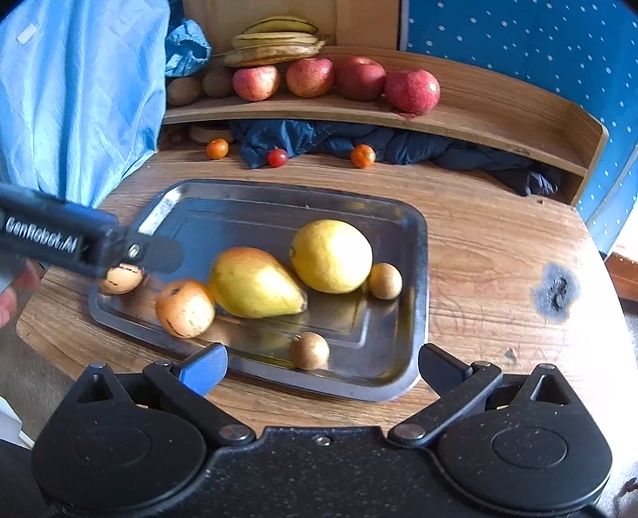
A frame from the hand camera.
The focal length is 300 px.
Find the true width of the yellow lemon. 6.0 centimetres.
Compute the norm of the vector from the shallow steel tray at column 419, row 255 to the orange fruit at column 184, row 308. 19.3 centimetres.
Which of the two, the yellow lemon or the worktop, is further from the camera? The worktop.
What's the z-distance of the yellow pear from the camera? 19.5 centimetres.
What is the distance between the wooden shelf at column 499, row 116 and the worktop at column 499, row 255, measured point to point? 24.8 centimetres.
